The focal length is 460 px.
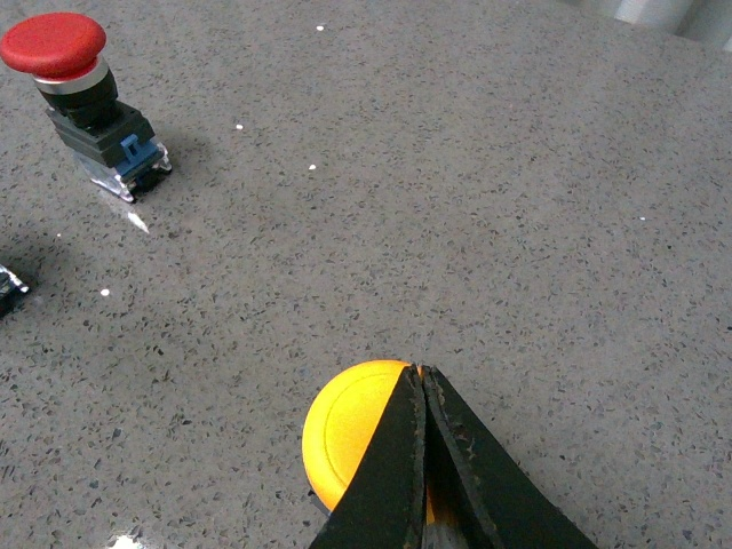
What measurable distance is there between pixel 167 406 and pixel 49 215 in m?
0.128

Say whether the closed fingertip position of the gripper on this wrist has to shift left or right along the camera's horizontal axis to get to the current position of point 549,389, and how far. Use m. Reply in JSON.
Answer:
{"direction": "right", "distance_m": 0.067}

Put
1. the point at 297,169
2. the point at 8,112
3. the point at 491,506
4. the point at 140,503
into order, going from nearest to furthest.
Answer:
1. the point at 491,506
2. the point at 140,503
3. the point at 297,169
4. the point at 8,112

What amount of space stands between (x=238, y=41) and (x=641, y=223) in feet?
0.932

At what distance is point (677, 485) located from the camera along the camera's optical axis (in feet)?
0.547

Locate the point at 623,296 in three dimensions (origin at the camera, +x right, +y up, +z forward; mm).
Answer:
(120, -8, 210)

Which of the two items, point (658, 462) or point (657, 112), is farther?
point (657, 112)

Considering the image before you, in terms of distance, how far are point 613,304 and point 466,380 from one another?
0.265 feet

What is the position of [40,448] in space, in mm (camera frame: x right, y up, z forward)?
(-123, -64, 170)

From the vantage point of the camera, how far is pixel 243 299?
0.207m

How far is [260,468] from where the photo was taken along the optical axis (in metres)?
0.169

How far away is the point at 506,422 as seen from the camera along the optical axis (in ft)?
0.586

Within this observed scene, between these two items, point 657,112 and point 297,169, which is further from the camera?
point 657,112

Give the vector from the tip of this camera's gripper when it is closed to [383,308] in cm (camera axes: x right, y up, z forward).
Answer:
(0.0, 1.0, 10.5)

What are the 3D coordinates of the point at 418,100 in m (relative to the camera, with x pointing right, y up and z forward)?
(0.032, 0.113, 0.285)

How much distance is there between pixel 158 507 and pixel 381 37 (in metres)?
0.314

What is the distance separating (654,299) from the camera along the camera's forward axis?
209 millimetres

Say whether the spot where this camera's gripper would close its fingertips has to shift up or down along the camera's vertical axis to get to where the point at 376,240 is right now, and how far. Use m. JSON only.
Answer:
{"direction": "up", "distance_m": 0.042}

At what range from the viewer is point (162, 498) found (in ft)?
0.536

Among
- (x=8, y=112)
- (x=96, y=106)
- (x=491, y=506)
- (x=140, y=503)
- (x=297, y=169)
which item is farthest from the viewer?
(x=8, y=112)

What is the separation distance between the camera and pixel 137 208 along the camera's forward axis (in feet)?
0.768

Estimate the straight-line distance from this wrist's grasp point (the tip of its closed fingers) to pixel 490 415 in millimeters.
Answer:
95

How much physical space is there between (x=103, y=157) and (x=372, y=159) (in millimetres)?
134

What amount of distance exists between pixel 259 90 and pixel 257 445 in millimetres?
219

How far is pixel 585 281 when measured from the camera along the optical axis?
21.4 centimetres

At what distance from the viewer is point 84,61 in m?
0.178

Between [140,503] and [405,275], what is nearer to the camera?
[140,503]
